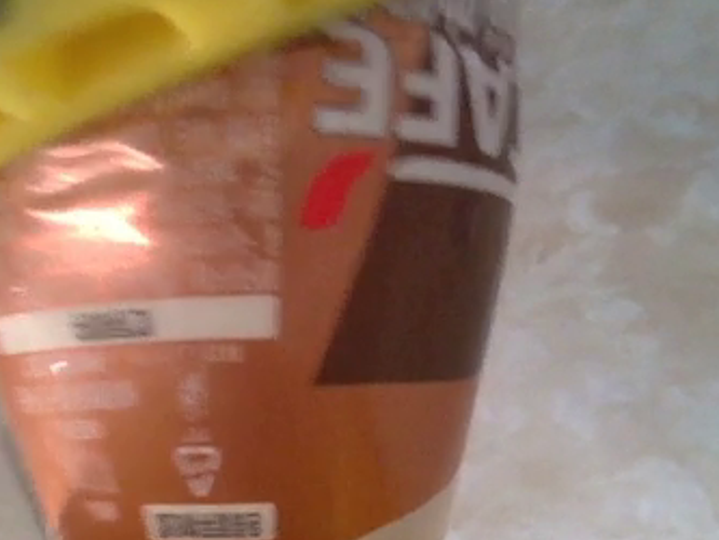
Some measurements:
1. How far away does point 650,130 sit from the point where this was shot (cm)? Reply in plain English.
The depth is 41 cm.
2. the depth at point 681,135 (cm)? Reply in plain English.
Depth: 40 cm.
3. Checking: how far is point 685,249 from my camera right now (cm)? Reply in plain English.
About 36 cm from the camera.
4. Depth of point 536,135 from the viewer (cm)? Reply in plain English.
About 45 cm.
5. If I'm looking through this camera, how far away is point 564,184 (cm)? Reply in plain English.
42 cm from the camera.
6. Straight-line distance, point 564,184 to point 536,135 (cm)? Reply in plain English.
They're about 4 cm apart.
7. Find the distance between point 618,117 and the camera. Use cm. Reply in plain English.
Depth: 43 cm.
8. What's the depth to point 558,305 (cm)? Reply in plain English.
It's about 37 cm away.
